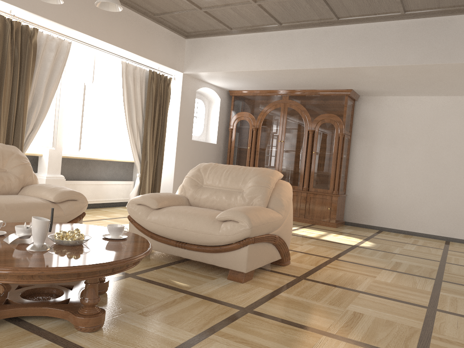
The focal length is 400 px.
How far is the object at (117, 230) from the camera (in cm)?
247.4
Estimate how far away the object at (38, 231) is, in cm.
204.7
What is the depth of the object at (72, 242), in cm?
222.0
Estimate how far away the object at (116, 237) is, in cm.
247.8
